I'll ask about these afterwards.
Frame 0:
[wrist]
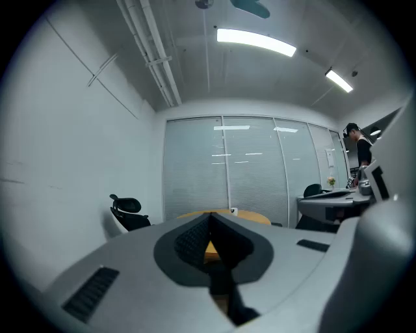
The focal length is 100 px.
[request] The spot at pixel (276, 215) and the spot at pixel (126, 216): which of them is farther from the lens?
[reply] The spot at pixel (276, 215)
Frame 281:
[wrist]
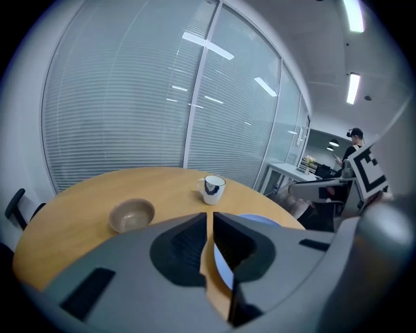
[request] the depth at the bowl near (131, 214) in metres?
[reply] 0.2m
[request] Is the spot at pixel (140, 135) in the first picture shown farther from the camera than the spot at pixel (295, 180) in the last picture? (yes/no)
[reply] Yes
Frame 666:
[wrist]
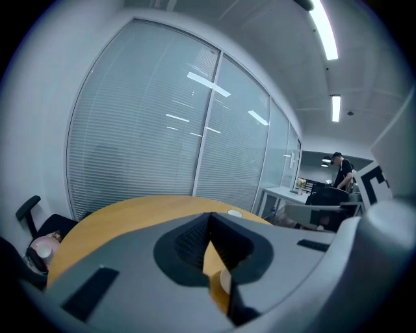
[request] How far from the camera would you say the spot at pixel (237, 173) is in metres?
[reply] 1.1m
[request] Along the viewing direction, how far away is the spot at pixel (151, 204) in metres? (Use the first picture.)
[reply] 1.4m
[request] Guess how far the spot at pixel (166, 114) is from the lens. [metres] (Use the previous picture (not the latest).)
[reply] 0.5m
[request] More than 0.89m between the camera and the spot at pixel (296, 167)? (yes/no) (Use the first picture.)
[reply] Yes
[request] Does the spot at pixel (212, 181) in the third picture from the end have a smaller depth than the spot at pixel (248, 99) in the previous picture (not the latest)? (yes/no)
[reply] No
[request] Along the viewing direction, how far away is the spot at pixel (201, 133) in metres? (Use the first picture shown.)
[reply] 1.6m
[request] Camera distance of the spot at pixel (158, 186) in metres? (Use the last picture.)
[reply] 0.7m
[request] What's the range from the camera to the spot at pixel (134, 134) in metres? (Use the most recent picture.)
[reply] 0.6m
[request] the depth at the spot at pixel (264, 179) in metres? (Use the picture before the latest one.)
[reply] 1.5m
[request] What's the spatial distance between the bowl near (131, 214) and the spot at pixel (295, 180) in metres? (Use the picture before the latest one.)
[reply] 1.6m
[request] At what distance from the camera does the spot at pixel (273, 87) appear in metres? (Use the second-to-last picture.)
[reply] 0.8m
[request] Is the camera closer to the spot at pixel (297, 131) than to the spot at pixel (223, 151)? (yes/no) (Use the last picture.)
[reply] No
